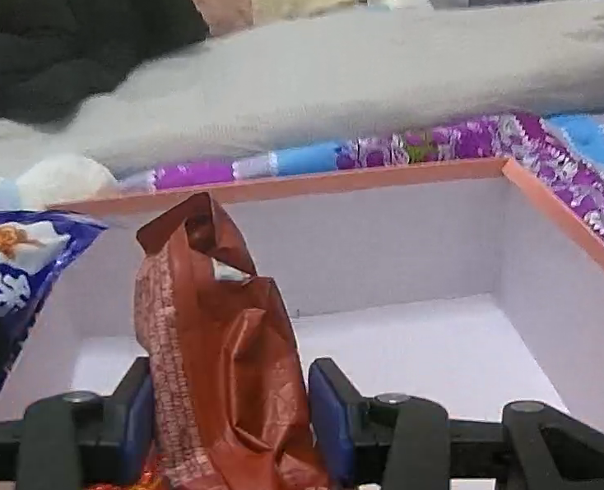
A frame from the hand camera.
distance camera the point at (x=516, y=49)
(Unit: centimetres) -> about 79.8 cm
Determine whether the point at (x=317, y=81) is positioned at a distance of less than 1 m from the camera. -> yes
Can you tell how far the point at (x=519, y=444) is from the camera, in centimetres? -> about 8.2 cm
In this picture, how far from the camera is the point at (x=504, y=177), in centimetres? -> about 41.6 cm
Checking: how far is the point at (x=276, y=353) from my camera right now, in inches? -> about 5.3 in
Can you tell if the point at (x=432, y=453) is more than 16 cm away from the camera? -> no
